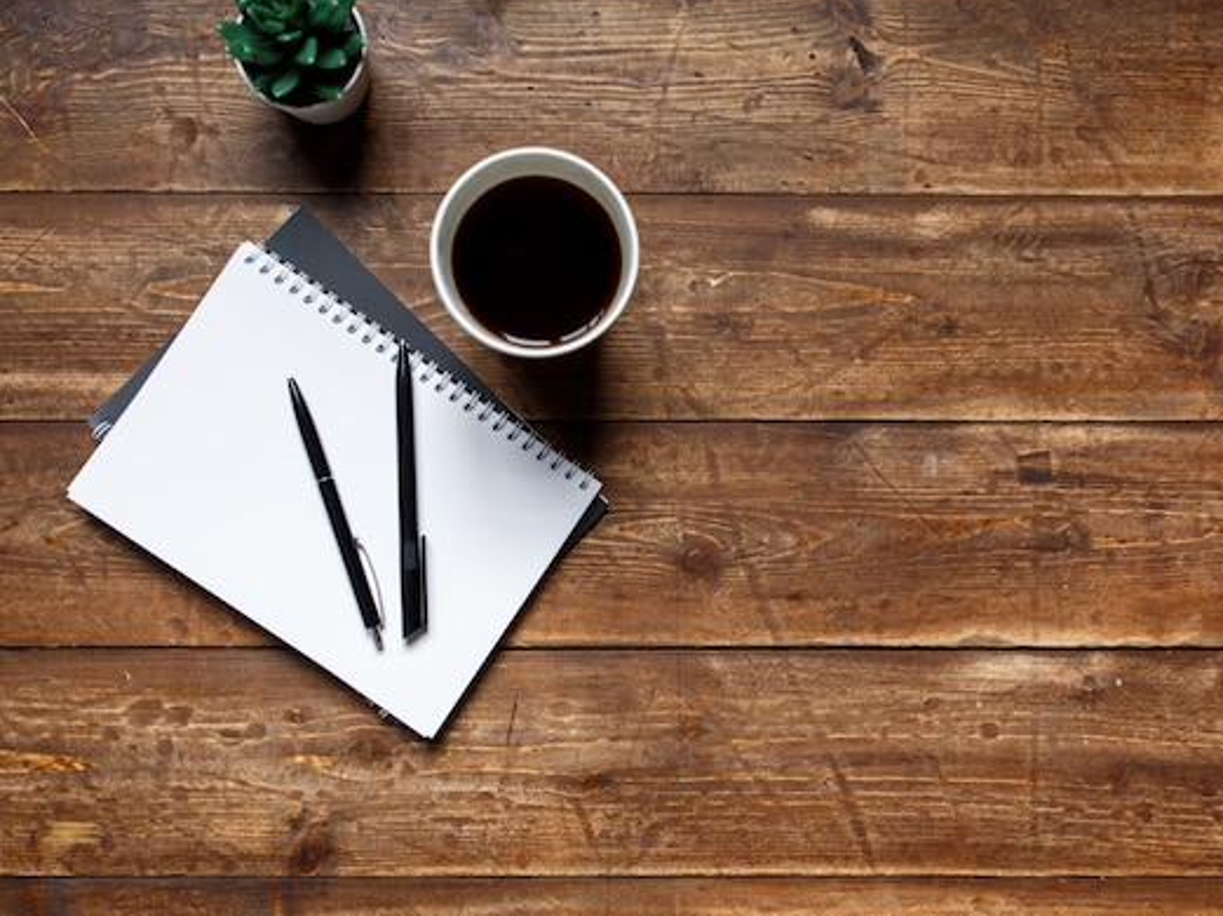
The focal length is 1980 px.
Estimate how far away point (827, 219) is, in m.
0.933
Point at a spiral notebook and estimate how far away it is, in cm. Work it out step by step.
Position in the image: (271, 506)
Endpoints: (149, 369), (524, 600)
Size in pixels = √((524 - 149)² + (600 - 369)²) = 440 px
Actual size ≈ 20.4 cm
Distance from the camera = focal length × actual size / size in pixels = 1980 × 20.4 / 440 = 91.8 cm
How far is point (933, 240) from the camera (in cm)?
93.5
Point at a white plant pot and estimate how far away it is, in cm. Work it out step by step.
Position in the image: (325, 106)
Endpoints: (278, 109), (367, 66)
Size in pixels = √((367 - 278)² + (109 - 66)²) = 99 px
Actual size ≈ 4.5 cm
Distance from the camera = focal length × actual size / size in pixels = 1980 × 4.5 / 99 = 90.0 cm
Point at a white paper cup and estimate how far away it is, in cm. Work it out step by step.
Position in the image: (524, 250)
Endpoints: (475, 165), (580, 348)
Size in pixels = √((580 - 475)² + (348 - 165)²) = 211 px
Actual size ≈ 9.4 cm
Distance from the camera = focal length × actual size / size in pixels = 1980 × 9.4 / 211 = 88.2 cm
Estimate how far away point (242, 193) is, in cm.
92.8
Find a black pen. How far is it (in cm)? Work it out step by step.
Position in the image: (409, 513)
Endpoints: (400, 339), (414, 637)
Size in pixels = √((414 - 400)² + (637 - 339)²) = 298 px
Actual size ≈ 13.7 cm
Distance from the camera = focal length × actual size / size in pixels = 1980 × 13.7 / 298 = 91.0 cm
